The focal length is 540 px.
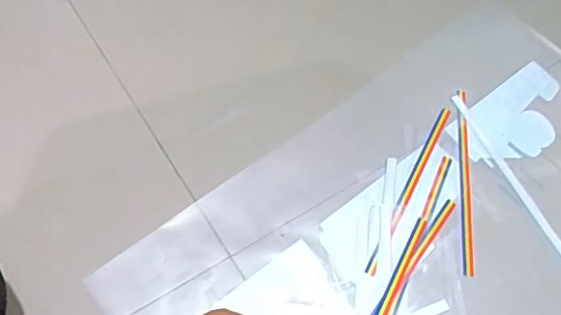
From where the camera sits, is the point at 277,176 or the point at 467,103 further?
the point at 467,103

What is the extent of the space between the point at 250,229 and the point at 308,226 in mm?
58

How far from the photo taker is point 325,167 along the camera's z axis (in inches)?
22.76

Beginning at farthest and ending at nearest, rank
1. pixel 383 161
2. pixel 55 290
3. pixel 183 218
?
1. pixel 383 161
2. pixel 183 218
3. pixel 55 290

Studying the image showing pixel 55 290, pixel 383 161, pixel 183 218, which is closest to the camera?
pixel 55 290

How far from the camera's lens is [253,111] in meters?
0.597

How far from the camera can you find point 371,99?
62.1cm

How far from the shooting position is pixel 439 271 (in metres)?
0.529

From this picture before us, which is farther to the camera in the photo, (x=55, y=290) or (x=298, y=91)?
(x=298, y=91)

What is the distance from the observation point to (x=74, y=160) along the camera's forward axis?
560 mm

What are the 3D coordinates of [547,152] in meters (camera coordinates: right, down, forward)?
(0.297, -0.006, 0.603)

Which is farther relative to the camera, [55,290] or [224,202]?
[224,202]

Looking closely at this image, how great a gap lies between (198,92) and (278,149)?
0.373 feet

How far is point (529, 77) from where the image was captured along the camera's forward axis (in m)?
0.651

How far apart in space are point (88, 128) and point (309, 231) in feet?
0.847

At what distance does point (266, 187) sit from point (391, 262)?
0.145 m

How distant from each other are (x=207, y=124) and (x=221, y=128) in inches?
0.61

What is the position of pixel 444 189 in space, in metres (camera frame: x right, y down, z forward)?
(0.172, 0.034, 0.569)

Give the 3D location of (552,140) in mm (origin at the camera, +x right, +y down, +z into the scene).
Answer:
(305, -19, 608)

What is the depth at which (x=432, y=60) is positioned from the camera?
0.631m

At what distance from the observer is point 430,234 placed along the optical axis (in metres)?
0.547

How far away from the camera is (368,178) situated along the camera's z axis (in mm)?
572

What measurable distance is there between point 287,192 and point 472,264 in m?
0.195
